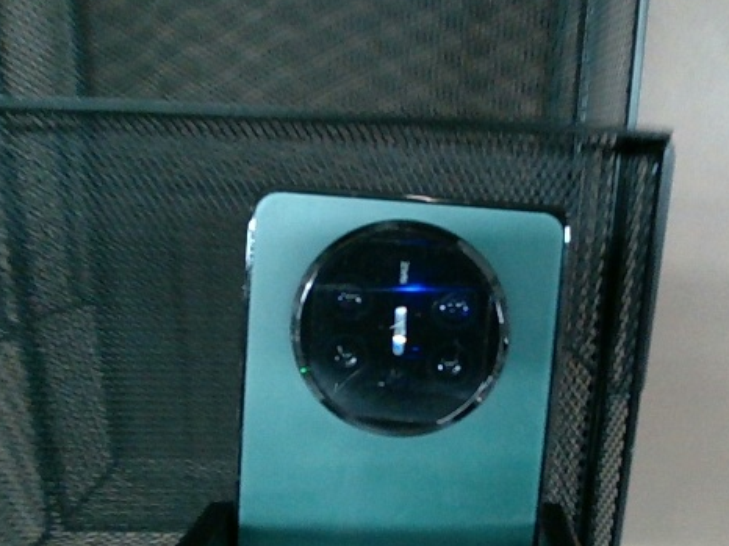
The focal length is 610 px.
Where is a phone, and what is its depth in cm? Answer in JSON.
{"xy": [398, 446], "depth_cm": 14.1}
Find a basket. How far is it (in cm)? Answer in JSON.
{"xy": [113, 163], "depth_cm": 30.9}
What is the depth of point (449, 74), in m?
0.308
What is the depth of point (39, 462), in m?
0.277
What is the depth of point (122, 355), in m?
0.329
